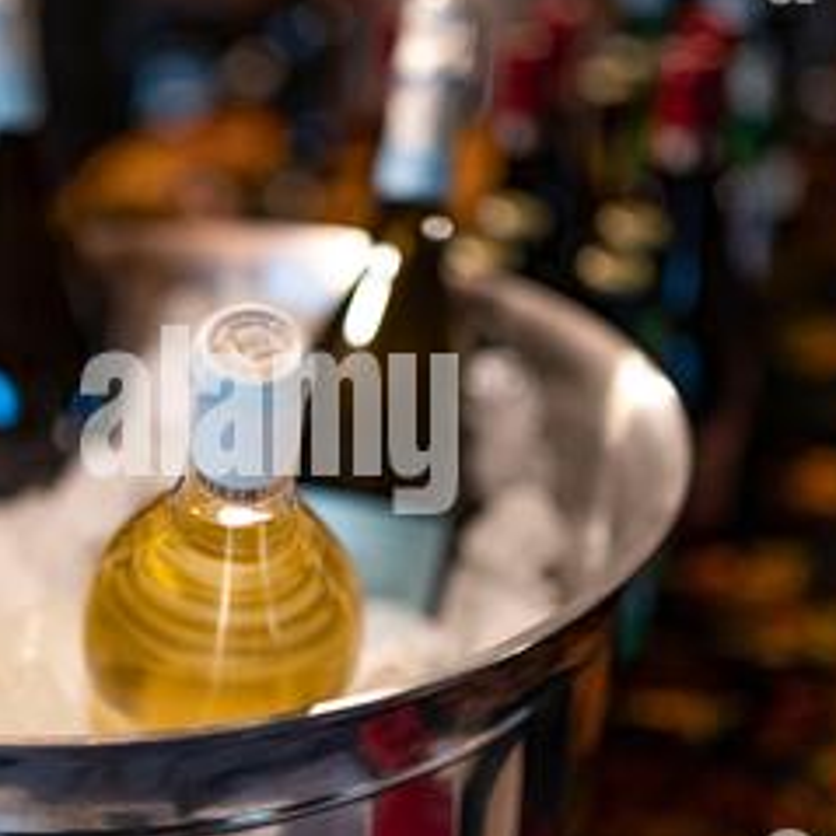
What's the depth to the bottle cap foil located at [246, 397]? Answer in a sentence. The distance between the lens and the bottle cap foil located at [246, 397] is 0.528 meters.
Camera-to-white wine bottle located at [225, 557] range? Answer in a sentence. The camera's distance to the white wine bottle located at [225, 557] comes out to 0.605 meters.
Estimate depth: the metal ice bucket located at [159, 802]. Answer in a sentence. Along the camera's viewing axis, the metal ice bucket located at [159, 802] is 0.532 meters out.
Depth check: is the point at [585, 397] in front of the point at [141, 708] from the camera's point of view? no
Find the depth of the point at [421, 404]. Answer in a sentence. Along the camera's viewing axis, the point at [421, 404] is 0.792 meters out.
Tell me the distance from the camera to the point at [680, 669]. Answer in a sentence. The camera depth at the point at [680, 669] is 0.815 meters.
